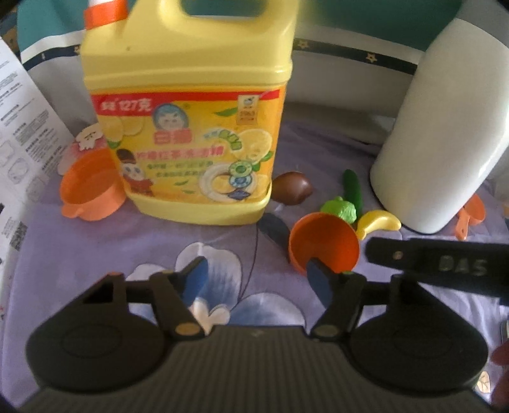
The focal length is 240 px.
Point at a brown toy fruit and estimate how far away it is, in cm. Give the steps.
Pixel: (292, 187)
Endpoints: (275, 200), (305, 176)
Span in the image = sqrt((305 - 275)^2 + (200 - 176)^2) = 38 px
Real span: about 4.4 cm
Distance = focal length * real span / span in the image = 240 * 4.4 / 38 = 27.8 cm
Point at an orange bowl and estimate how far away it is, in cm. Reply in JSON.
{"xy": [320, 235], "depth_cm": 21.9}
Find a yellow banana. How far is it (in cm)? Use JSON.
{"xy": [372, 221], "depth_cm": 23.9}
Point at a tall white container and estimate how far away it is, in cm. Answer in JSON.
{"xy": [449, 135], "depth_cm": 17.0}
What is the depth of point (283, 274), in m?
0.215
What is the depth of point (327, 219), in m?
0.218
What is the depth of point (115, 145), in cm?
16.2
